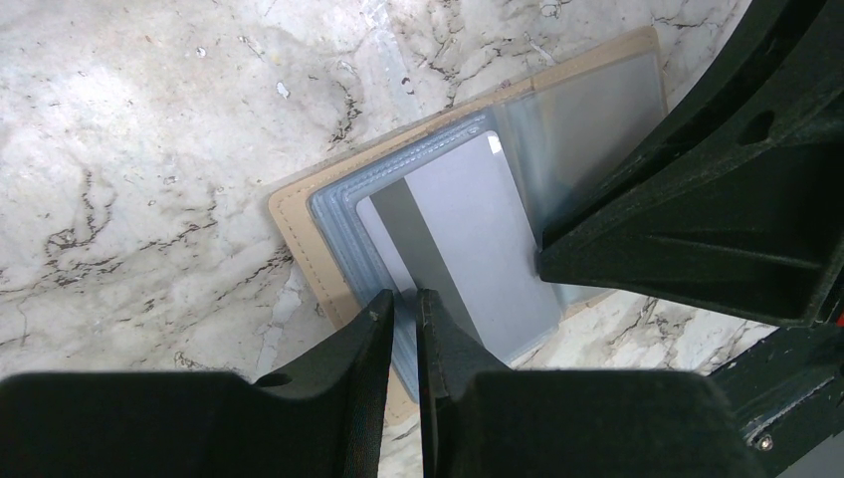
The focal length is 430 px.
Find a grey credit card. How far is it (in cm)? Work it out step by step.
Pixel: (447, 224)
Edges: (404, 297), (530, 228)
Apparent size = sqrt((530 - 404)**2 + (297 - 228)**2) = 144 px
Actual size ~ 5.4 cm
Distance = focal length * actual size / apparent size = 430 * 5.4 / 144 = 16.1 cm
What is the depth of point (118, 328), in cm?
13.5
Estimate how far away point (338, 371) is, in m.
0.077
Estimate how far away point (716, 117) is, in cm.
12.5
